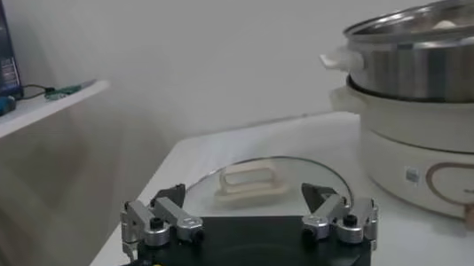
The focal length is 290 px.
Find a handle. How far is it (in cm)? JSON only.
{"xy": [343, 59], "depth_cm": 37.2}
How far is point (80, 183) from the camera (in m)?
0.935
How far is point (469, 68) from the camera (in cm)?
26.5
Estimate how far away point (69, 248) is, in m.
1.048
